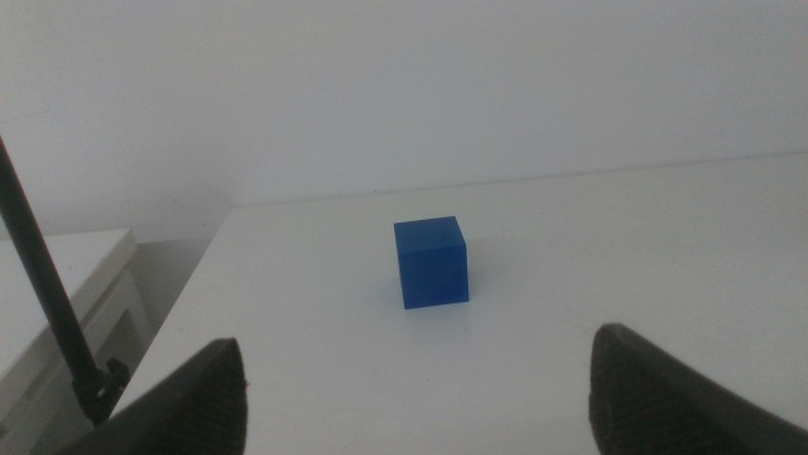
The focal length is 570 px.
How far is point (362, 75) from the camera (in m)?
0.584
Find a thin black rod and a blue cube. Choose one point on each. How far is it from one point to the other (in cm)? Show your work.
Thin black rod: at (46, 285), depth ~ 40.8 cm
Blue cube: at (431, 262), depth ~ 41.8 cm
Difference across the image ~ 27.4 cm
Depth difference = 41.8 - 40.8 = 1.0 cm
Straight-line distance = sqrt(difference across the image**2 + depth difference**2) = sqrt(27.4**2 + 1.0**2) = 27.4 cm
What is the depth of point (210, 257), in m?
0.557
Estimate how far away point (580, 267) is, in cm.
47.4
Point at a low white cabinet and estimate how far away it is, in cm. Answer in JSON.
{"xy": [76, 285], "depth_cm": 52.3}
